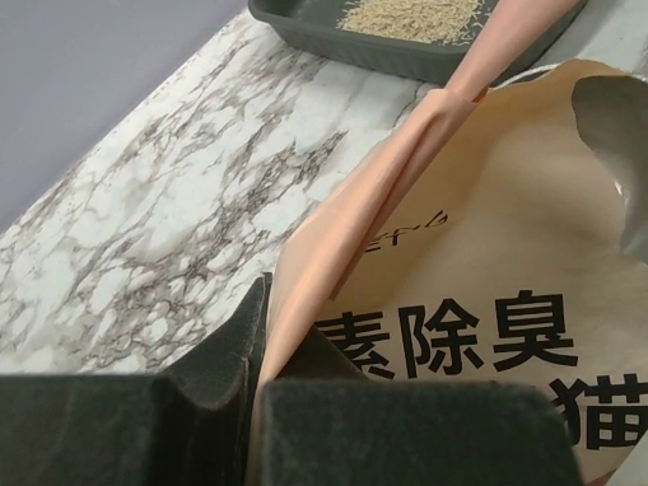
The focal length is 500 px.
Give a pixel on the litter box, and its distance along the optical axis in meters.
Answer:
[307, 6], 0.607 meters

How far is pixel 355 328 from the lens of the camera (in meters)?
0.15

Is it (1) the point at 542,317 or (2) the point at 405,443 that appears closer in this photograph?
(2) the point at 405,443

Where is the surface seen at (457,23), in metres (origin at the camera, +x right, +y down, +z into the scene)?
(0.129, -0.213, 0.482)

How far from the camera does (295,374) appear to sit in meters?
0.08

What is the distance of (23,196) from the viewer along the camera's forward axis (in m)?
0.67

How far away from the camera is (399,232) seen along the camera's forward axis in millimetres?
145

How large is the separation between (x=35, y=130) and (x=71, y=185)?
0.281 ft

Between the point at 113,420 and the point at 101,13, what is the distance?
0.70m

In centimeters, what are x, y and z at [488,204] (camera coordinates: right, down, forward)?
(4.7, -1.1, 14.4)

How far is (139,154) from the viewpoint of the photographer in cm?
61.6

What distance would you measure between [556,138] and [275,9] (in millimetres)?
532

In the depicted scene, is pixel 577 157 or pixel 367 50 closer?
pixel 577 157

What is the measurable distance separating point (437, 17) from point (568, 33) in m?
0.13

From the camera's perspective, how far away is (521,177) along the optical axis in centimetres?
14.0

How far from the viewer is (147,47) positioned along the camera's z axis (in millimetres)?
659

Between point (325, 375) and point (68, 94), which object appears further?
point (68, 94)

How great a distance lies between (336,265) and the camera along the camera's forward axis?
9.3 centimetres
